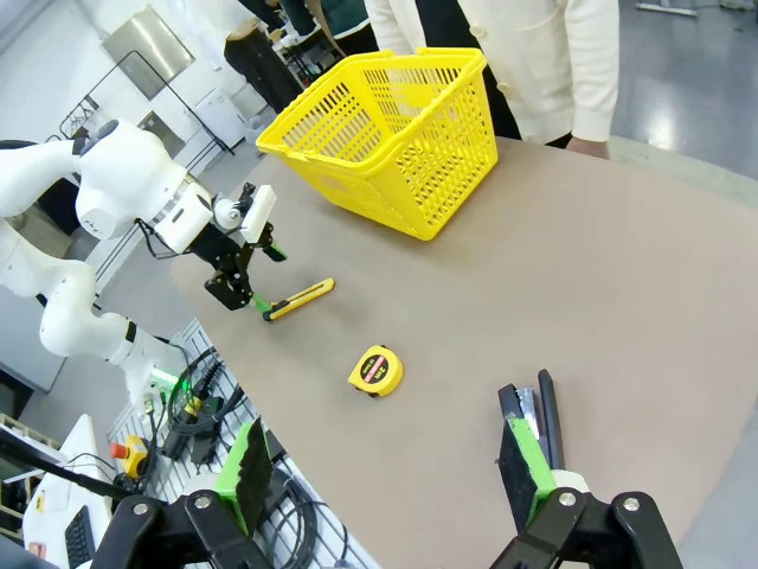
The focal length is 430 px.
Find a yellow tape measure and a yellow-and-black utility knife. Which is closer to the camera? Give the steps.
Yellow tape measure: at (376, 371), depth ≈ 51.8 cm
Yellow-and-black utility knife: at (299, 300), depth ≈ 69.1 cm
Comparison: 51.8 < 69.1
Answer: yellow tape measure
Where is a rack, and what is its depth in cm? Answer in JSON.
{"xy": [342, 547], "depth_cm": 57.6}
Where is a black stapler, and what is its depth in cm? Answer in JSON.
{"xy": [545, 420], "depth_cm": 37.8}
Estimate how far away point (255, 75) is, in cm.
194.2
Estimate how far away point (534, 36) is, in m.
0.559
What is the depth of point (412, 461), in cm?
45.1
